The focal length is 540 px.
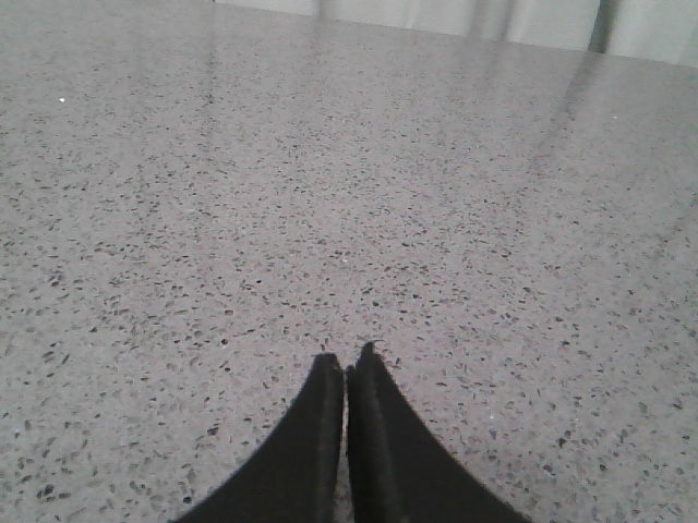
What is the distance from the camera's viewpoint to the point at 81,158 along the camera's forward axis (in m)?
0.269

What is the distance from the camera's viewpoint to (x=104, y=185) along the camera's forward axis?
251mm

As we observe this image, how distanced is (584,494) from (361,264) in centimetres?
11.4

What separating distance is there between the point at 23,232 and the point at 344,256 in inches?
5.05

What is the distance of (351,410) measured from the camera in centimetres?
10.2

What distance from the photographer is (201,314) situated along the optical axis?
191 mm

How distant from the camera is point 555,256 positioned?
250 millimetres

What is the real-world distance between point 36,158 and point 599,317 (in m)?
0.266

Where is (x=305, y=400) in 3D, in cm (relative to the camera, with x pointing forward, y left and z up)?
(9.1, 0.7, -2.7)

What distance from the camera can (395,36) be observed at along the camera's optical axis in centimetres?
54.3

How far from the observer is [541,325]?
21.0cm

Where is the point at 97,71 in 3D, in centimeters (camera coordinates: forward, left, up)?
(36.6, 17.0, 11.4)

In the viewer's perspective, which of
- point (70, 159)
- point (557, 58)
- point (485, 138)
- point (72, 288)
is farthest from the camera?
point (557, 58)

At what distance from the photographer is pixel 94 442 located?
0.482 feet

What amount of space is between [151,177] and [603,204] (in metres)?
0.241

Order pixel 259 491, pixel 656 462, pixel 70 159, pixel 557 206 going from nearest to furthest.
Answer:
1. pixel 259 491
2. pixel 656 462
3. pixel 70 159
4. pixel 557 206

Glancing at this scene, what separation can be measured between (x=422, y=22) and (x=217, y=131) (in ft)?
1.132

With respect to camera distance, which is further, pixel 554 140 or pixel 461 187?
pixel 554 140

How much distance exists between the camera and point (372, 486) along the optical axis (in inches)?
2.86

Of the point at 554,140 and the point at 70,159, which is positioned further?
the point at 554,140

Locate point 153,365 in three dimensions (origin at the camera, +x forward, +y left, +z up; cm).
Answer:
(17.0, 6.2, -4.0)

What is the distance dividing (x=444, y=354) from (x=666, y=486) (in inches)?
2.93
